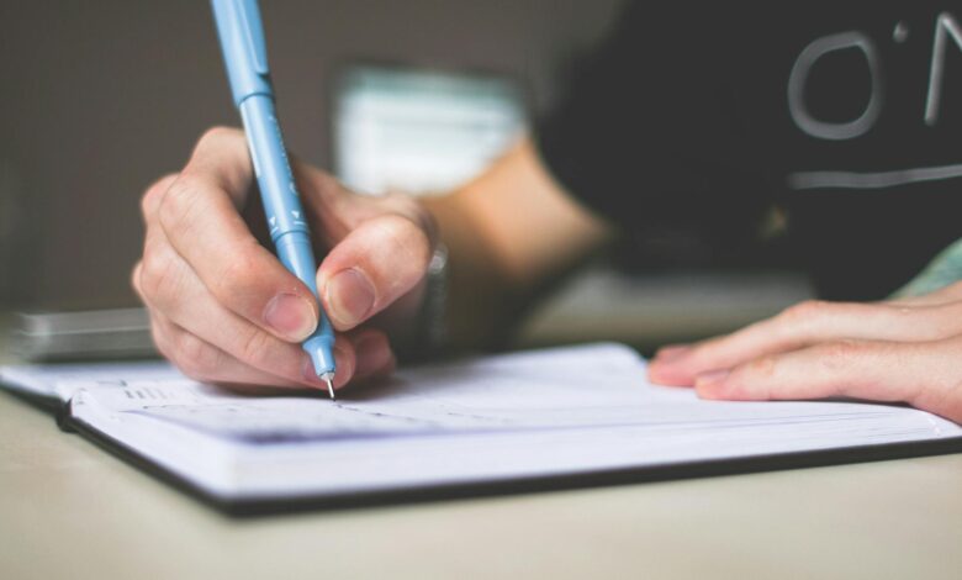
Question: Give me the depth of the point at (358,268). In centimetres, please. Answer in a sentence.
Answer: The depth is 29.3 cm.

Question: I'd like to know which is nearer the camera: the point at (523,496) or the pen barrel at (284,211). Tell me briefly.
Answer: Looks like the point at (523,496).

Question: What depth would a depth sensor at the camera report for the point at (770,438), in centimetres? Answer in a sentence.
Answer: The depth is 25.6 cm.

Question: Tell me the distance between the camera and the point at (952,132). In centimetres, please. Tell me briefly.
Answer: Estimated at 40.8 cm.

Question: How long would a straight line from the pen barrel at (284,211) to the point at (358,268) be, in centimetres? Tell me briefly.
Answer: ~2.7 cm

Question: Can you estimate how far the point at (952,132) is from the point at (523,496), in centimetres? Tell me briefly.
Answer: approx 26.3 cm

